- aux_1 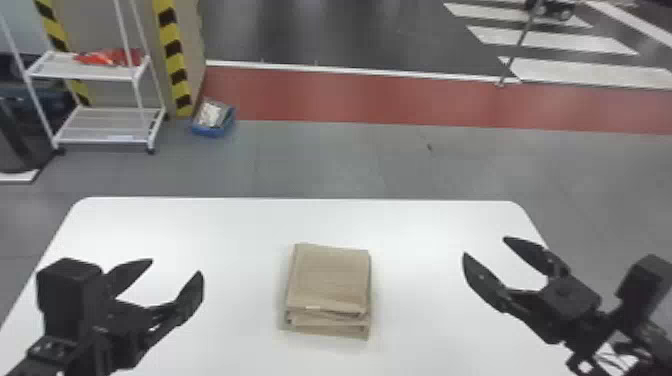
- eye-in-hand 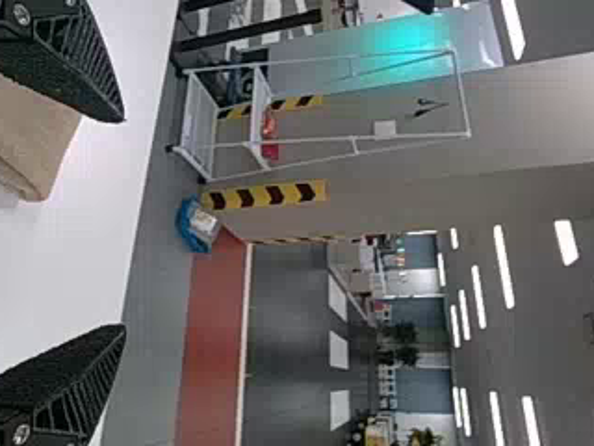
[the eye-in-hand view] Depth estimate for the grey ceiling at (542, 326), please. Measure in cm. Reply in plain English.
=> The depth is 474 centimeters.
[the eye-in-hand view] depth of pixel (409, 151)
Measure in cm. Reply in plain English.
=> Its depth is about 228 centimeters.
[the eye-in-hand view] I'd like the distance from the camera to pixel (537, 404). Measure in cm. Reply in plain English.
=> The depth is 510 centimeters.
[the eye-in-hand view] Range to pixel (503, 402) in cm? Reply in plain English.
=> I'd say 686 centimeters.
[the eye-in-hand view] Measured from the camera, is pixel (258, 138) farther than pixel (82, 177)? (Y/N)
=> Y
